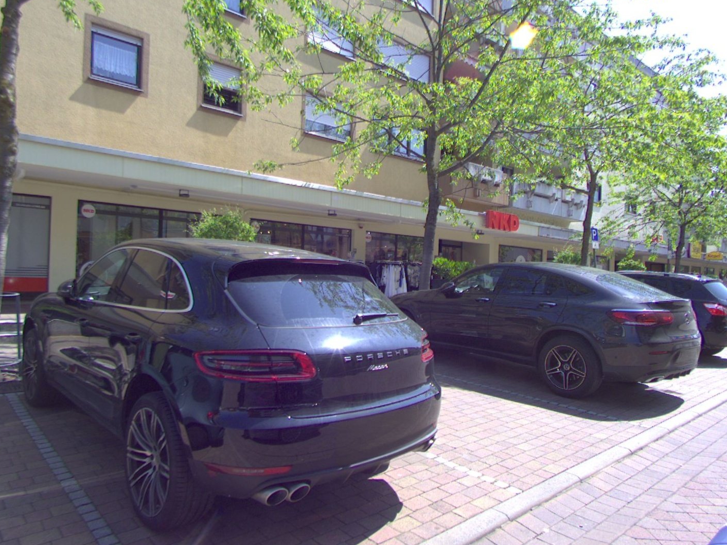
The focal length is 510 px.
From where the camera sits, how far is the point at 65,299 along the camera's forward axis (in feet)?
13.9

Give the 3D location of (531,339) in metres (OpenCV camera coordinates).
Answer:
(2.17, 0.84, 6.80)

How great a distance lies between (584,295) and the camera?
6.37m

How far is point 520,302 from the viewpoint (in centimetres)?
698

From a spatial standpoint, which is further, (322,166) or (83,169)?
(322,166)

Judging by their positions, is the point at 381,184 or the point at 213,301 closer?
the point at 213,301

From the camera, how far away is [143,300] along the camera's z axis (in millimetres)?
3344

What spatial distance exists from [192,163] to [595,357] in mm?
10671

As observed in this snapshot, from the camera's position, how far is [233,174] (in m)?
11.6

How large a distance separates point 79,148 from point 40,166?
795mm

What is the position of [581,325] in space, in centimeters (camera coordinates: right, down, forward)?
(258, 61, 624)

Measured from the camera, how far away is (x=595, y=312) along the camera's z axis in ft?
20.3

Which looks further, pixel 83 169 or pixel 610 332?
pixel 83 169

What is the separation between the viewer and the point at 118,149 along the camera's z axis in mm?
11828

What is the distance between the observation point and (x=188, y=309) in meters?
2.93

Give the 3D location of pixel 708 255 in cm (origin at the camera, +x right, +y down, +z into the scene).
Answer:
(2319, -112, 3595)

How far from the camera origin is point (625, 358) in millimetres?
6005

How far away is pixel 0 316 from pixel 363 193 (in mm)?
12737

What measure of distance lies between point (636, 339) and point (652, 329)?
179mm

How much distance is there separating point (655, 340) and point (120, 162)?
948 cm

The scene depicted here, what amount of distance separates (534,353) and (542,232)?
1537cm

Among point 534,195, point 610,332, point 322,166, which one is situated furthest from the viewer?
point 534,195

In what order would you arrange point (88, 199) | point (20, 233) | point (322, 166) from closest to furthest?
point (20, 233), point (88, 199), point (322, 166)
